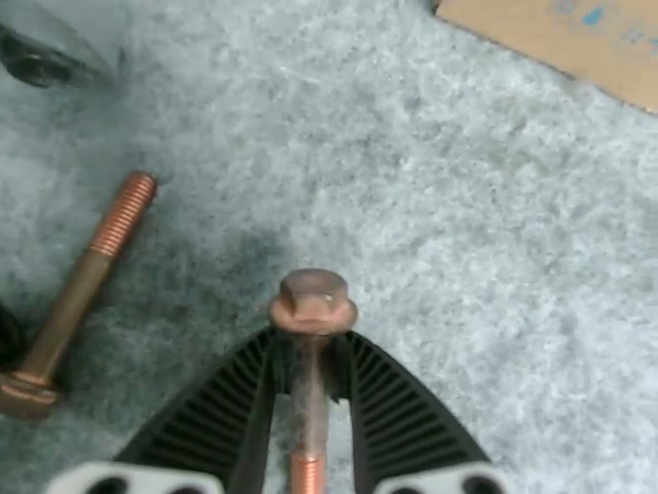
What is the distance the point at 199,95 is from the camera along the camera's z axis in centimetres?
15.3

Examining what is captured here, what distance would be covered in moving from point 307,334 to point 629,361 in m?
0.10

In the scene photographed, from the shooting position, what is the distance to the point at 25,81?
0.14m

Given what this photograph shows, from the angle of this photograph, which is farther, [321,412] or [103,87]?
[103,87]

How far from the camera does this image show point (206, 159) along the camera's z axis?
148 millimetres

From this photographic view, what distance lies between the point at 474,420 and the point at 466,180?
2.97 inches

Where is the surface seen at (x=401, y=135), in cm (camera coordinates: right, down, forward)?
(2.0, -3.8, 15.6)

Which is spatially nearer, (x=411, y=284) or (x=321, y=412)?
(x=321, y=412)

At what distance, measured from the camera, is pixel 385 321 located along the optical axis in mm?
142

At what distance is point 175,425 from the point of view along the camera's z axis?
0.09 meters

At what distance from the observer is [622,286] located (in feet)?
0.49

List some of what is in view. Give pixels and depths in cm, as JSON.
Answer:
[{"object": "copper bolt", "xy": [314, 304], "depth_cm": 11.1}]

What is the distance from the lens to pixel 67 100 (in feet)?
0.49

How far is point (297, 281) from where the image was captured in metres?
0.11

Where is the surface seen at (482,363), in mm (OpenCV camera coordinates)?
(43, 36, 142)

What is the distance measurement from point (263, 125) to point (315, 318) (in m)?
0.07

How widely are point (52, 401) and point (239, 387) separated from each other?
61mm
